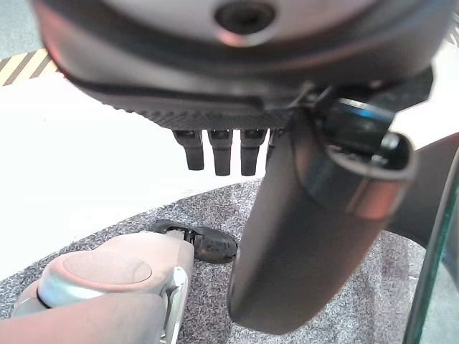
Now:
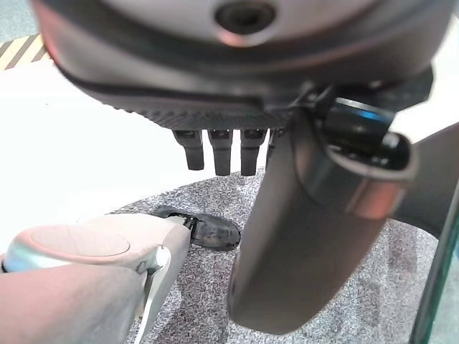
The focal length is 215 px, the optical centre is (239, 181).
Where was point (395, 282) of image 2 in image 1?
[389, 290]
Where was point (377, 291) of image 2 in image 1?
[372, 300]
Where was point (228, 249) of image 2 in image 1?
[226, 261]
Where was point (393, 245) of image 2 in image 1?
[386, 254]
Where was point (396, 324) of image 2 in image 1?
[391, 332]
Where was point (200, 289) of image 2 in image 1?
[198, 302]
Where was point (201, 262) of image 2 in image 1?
[199, 275]
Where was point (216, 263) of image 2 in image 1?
[214, 276]
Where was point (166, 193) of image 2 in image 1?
[164, 207]
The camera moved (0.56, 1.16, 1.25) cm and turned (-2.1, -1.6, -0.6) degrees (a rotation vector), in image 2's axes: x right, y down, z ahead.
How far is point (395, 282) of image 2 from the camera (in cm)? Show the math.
In image 1: (389, 290)
Lens distortion: small
Without the rotation = (389, 290) rotated by (2.1, 1.6, 0.6) degrees = (394, 284)
Shift in y = 284 − 282 = 2 px, too small to triangulate
Estimated depth ≈ 50.1 cm
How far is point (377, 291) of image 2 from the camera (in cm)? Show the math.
In image 1: (372, 300)
Lens distortion: small
Without the rotation = (372, 300) rotated by (2.1, 1.6, 0.6) degrees = (377, 293)
Shift in y = 293 − 291 = 2 px, too small to triangulate
Estimated depth ≈ 49.1 cm
